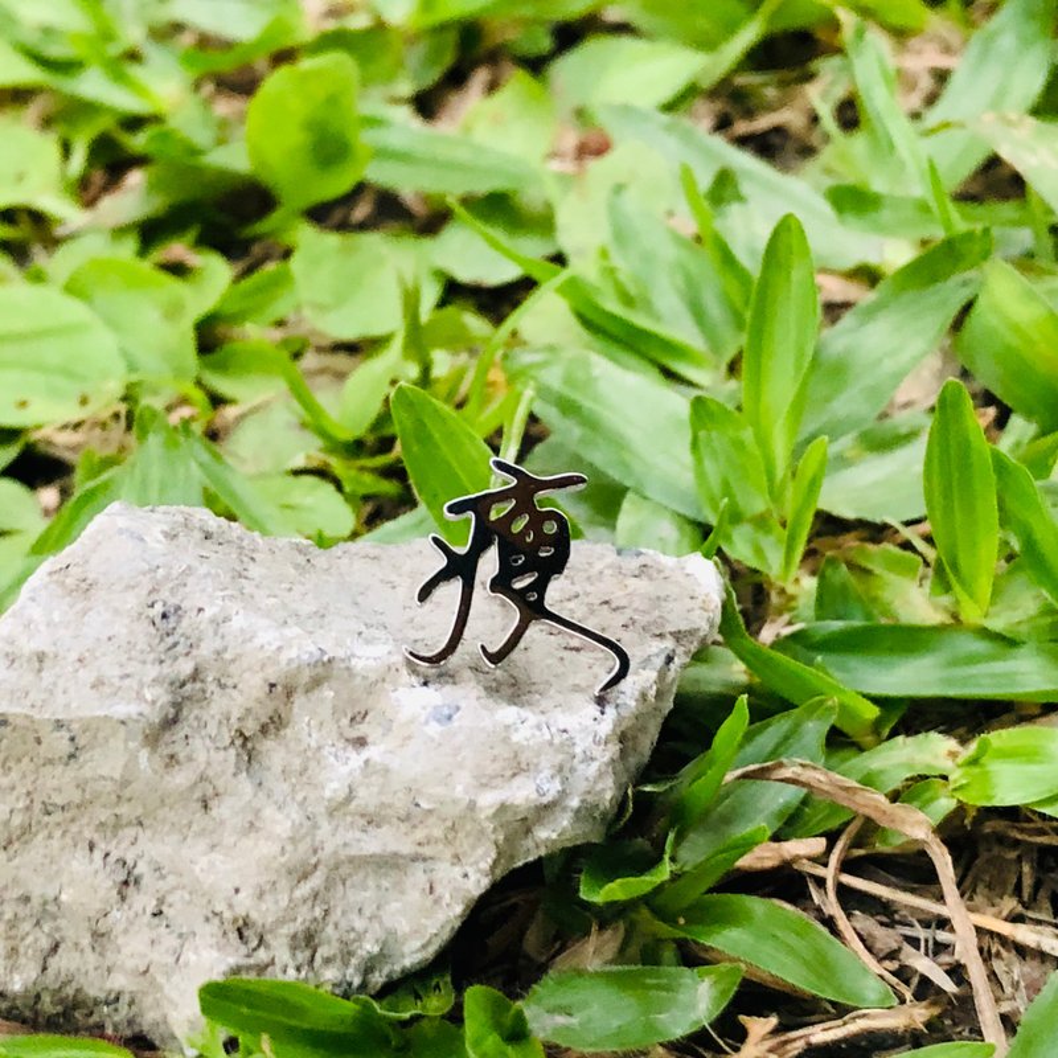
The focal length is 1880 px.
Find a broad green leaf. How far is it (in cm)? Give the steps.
Pixel: (779, 347)
Endpoints: (771, 492), (790, 214)
Size in the image = sqrt((790 - 771)**2 + (492 - 214)**2) = 279 px
Actual size ~ 3.0 cm
Distance = focal length * actual size / size in the image = 1880 * 3.0 / 279 = 20.2 cm
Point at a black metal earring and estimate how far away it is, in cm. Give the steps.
Pixel: (516, 562)
Endpoints: (495, 459), (595, 692)
Size in the image = sqrt((595 - 495)**2 + (692 - 459)**2) = 254 px
Actual size ~ 2.2 cm
Distance = focal length * actual size / size in the image = 1880 * 2.2 / 254 = 16.3 cm
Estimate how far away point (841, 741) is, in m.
0.18
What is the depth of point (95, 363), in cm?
23.3
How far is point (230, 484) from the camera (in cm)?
20.4
